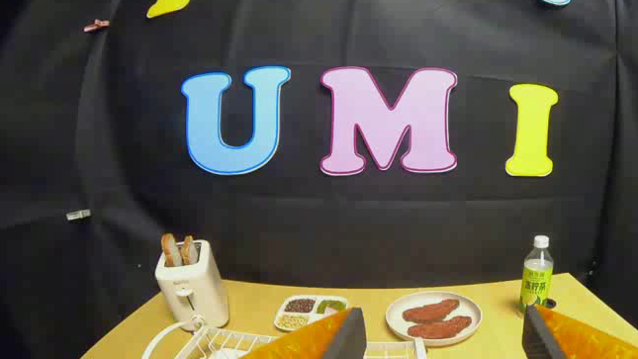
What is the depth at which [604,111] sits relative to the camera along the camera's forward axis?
2.314ft

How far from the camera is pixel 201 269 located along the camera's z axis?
2.038 feet

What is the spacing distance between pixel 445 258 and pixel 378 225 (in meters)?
0.221

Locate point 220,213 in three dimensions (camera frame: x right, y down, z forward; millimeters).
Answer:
(-291, 104, 899)

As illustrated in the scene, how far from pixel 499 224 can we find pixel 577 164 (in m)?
0.339

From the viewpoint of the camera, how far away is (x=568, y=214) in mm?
766

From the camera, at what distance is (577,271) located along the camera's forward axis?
78.7cm

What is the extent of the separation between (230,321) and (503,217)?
790mm

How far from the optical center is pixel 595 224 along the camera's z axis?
0.759 metres

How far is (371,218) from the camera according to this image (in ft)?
2.755

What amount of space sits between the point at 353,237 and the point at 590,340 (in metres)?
0.789

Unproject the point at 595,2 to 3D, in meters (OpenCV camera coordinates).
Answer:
(0.858, -0.751, 0.649)

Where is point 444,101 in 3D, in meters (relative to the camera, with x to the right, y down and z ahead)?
(0.314, -0.237, 0.774)

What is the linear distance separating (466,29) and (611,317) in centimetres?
92.9

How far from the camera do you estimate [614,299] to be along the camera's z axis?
2.268 ft

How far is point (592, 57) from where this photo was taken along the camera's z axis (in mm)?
689

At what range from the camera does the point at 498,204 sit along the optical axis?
0.790 meters

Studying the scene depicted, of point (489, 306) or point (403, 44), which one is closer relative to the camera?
point (489, 306)

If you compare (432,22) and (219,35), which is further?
(219,35)

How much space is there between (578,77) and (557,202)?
0.469m
